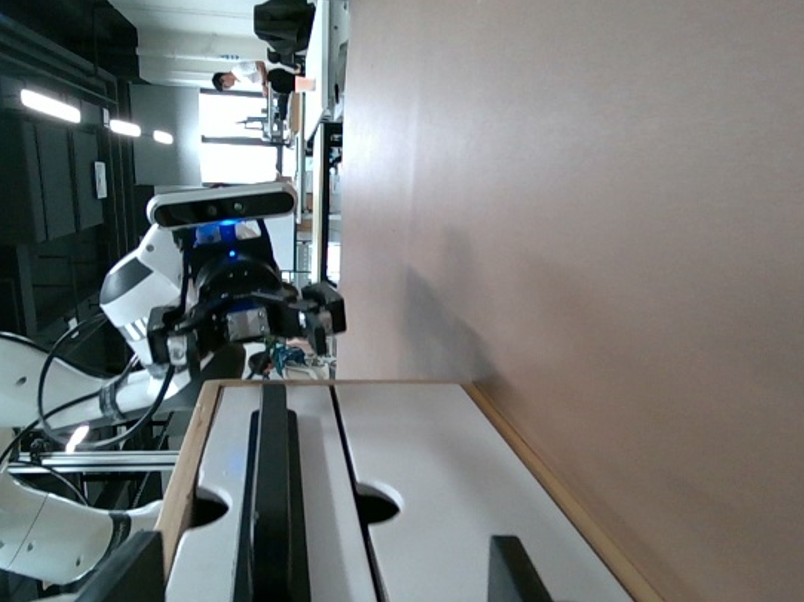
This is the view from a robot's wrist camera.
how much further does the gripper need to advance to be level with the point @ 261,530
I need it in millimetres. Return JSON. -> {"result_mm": 56}
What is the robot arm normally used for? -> It is used to pick up, move and manipulate objects automatically.
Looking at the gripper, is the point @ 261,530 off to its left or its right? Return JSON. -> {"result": "left"}
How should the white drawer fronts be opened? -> Hook a finger into the rounded cutout at the edge and pull gently and straight.
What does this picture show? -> A sideways view of a workspace shows a white robot arm with a black gripper and camera beside a wood-edged unit with white panels, with a person in the background.
